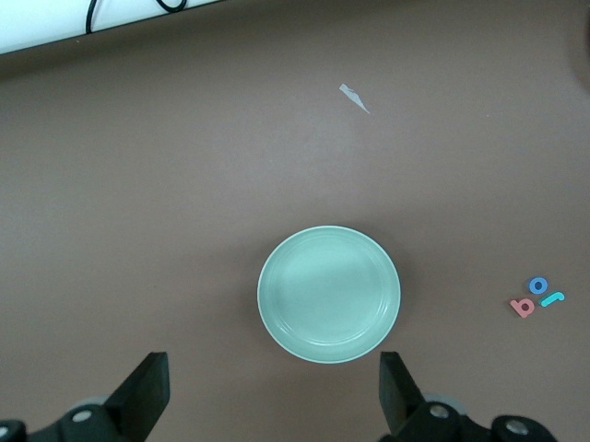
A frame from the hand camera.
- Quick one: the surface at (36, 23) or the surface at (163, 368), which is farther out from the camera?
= surface at (36, 23)
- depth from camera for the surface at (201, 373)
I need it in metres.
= 0.541
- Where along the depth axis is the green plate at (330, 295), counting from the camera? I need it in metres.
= 0.517
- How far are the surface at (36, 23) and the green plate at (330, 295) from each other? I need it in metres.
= 0.551
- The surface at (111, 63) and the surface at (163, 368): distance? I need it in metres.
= 0.494
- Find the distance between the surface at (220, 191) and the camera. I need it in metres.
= 0.509
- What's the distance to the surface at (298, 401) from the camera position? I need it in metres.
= 0.540
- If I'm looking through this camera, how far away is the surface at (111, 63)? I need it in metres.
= 0.494
